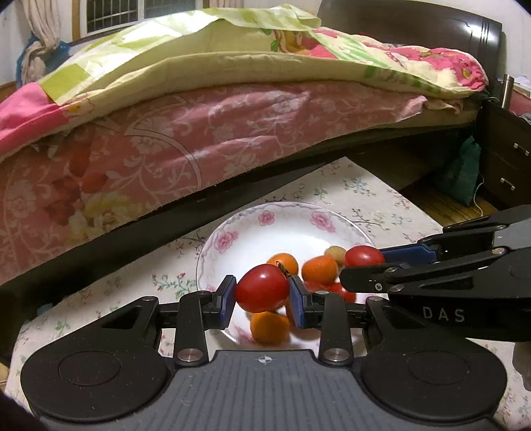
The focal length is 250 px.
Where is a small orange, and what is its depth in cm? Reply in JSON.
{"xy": [286, 256], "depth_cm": 23.3}
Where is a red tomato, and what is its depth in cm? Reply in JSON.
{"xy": [262, 290], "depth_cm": 13.8}
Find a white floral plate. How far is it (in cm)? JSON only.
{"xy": [299, 229], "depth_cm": 28.8}
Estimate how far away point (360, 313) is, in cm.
9.6
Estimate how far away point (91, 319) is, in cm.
20.3
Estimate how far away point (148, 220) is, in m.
0.250
